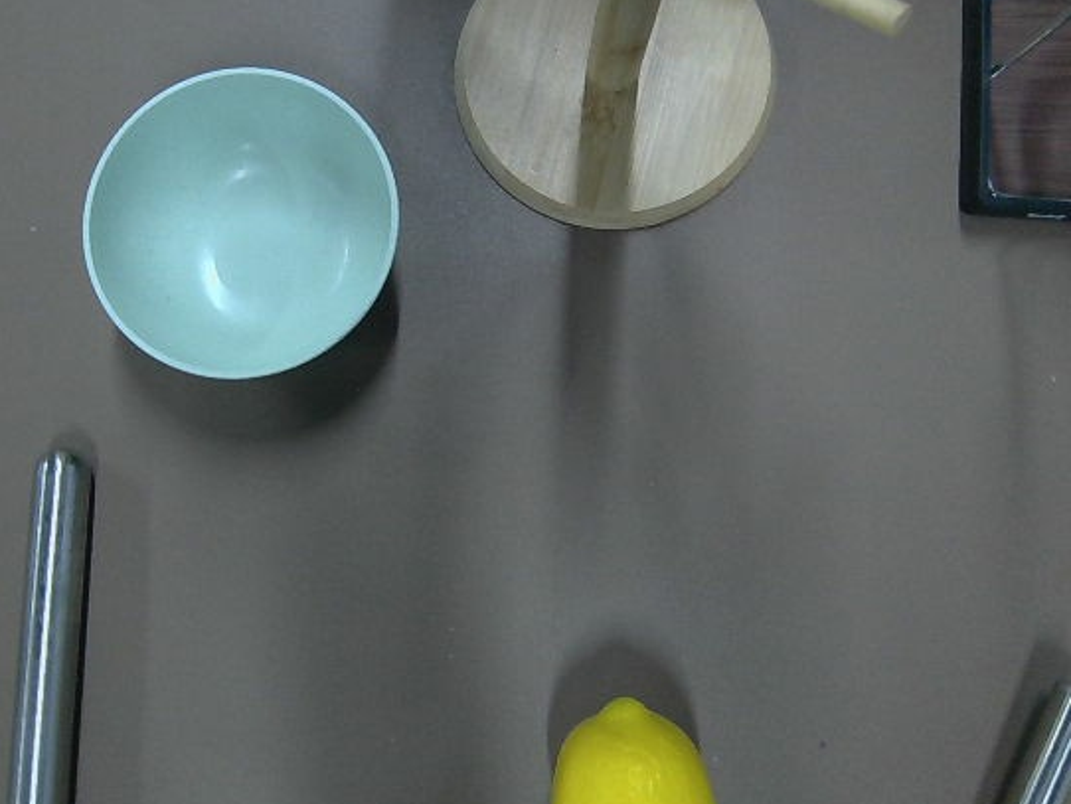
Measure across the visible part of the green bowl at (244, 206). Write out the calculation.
Actual size ≈ 13.2 cm
Edges: (83, 224), (396, 224)
Size in the image = 396 − 83 = 313 px
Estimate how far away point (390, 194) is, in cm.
37.8
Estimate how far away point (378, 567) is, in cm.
41.3
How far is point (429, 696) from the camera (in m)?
0.403
